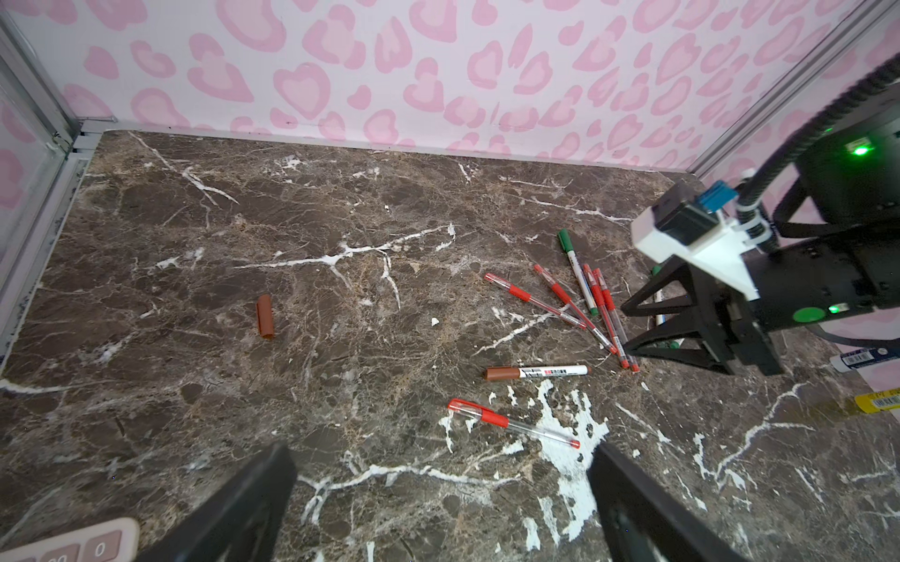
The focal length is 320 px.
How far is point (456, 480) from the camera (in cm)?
29.8
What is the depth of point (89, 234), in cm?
32.3
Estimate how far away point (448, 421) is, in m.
0.322
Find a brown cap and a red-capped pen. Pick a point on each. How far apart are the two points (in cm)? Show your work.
Brown cap: at (498, 373), depth ≈ 35.4 cm
Red-capped pen: at (467, 408), depth ≈ 32.5 cm
Difference in the image plane ≈ 4.6 cm
Depth difference = 35.4 - 32.5 = 2.9 cm
Straight-line distance = √(difference in the image plane² + depth difference²) = √(4.6² + 2.9²) = 5.4 cm
